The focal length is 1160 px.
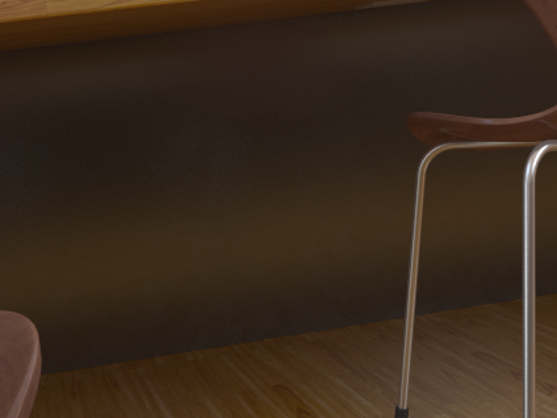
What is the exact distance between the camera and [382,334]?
2.03 metres

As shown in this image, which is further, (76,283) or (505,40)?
(505,40)

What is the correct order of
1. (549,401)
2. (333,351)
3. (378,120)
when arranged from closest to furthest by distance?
(549,401), (333,351), (378,120)

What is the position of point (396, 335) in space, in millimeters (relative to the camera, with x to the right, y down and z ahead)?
(196, 212, 2015)

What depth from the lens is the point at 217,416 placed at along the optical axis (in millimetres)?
1658

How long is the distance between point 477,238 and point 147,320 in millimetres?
616

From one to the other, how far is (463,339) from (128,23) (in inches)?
30.9

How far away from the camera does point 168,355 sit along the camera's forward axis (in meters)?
2.04

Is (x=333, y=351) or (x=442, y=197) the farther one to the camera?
(x=442, y=197)

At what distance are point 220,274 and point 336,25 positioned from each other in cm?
48

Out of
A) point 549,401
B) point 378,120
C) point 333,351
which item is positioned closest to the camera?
point 549,401

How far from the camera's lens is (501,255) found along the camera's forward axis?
218 centimetres

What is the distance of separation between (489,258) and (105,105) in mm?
751

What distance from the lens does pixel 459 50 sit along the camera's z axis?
2.12m

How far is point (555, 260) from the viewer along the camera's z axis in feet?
7.23

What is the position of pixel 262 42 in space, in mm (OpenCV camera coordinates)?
(-29, -291, 2032)

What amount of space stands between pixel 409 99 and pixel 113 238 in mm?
584

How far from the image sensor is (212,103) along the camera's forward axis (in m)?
2.02

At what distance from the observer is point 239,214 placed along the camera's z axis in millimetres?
2050

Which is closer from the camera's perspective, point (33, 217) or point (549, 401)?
point (549, 401)

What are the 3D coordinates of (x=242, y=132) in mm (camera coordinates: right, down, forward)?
(-63, -135, 2038)

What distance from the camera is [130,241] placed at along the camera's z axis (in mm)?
2006

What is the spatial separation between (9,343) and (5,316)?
44mm
